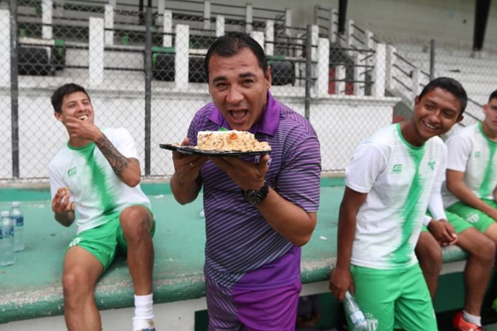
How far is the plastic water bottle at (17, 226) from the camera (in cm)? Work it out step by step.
Opposite edges: (15, 201), (21, 251)
Real size ≈ 33.8 cm
Size in the image = √((21 - 15)² + (251 - 201)²) = 50 px
Focal length ≈ 370 px
Distance from the camera = focal length × real size / size in the image = 370 × 33.8 / 50 = 250.1 cm
